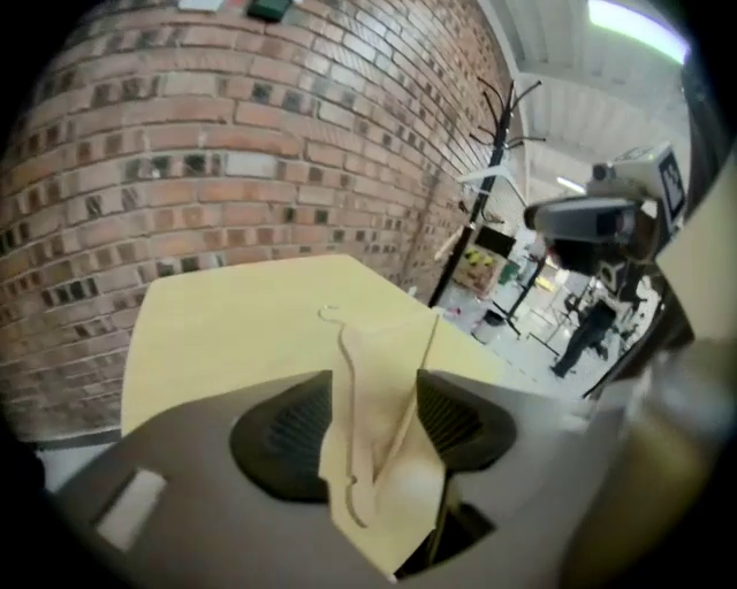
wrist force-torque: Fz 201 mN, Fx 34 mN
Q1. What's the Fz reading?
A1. Fz is 201 mN

Q2. How far apart, point to point, are the point at [443, 361] and the table at [218, 321], in inches? Roughly is fine. Number only.
A2. 16

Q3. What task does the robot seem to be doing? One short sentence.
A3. It looks like it's about to pick up a clothes hanger from the table, or has just put it down.

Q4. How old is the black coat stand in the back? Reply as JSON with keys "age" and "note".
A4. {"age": null, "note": "can't tell the coat stand's age from a photo"}

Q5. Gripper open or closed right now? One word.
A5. Open

